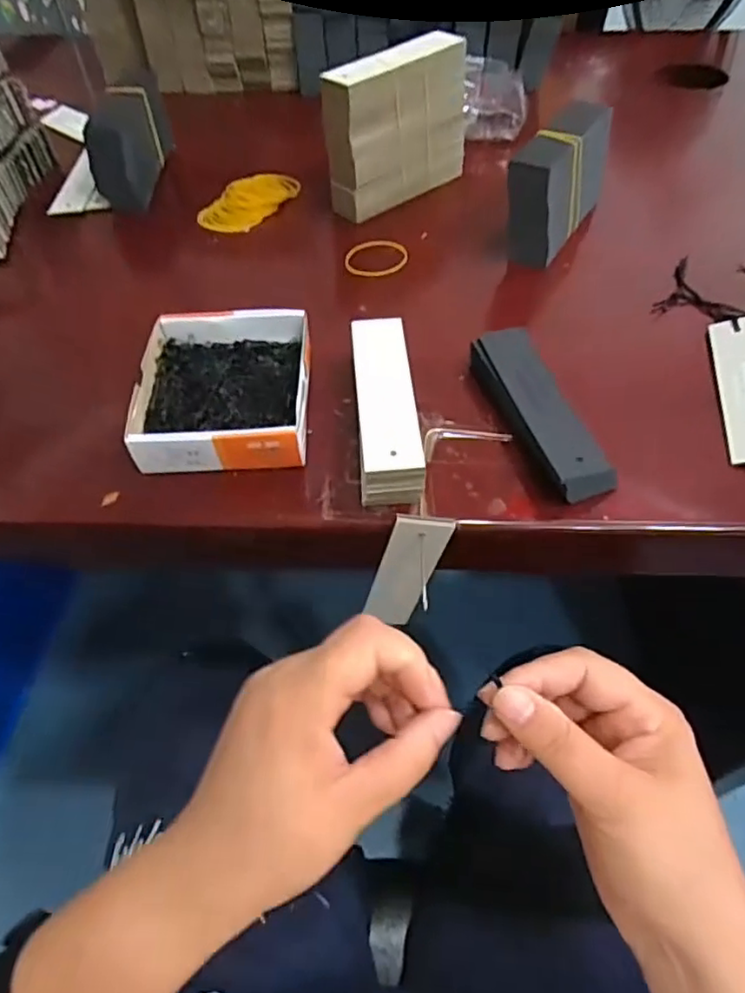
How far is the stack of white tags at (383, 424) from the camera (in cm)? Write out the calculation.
Endpoints: (384, 318), (395, 506)
Physical span ≈ 11.4 cm
Apparent span = √((395 - 384)² + (506 - 318)²) = 188 px
Focal length ≈ 620 px
Distance from the camera = focal length × physical span / apparent span = 620 × 11.4 / 188 = 37.6 cm
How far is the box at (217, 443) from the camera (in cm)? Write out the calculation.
Endpoints: (131, 392), (308, 391)
Physical span ≈ 11.0 cm
Apparent span = √((308 - 131)² + (392 - 391)²) = 177 px
Distance from the camera = focal length × physical span / apparent span = 620 × 11.0 / 177 = 38.5 cm
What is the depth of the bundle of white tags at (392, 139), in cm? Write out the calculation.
Endpoints: (463, 38), (335, 213)
Physical span ≈ 18.1 cm
Apparent span = √((463 - 335)² + (213 - 38)²) = 217 px
Distance from the camera = focal length × physical span / apparent span = 620 × 18.1 / 217 = 51.7 cm
